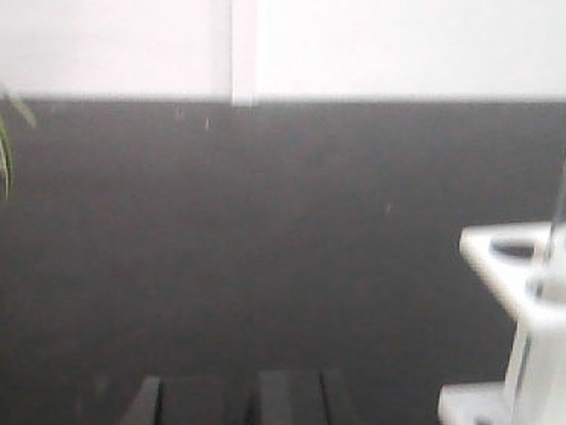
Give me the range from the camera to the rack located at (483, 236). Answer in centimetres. 33.0cm.
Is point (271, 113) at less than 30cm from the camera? No.
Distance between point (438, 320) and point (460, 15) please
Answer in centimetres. 45.4cm.
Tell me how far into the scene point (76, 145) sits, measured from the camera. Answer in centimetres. 66.6cm.
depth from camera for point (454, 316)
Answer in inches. 17.4in.
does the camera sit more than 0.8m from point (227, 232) No.
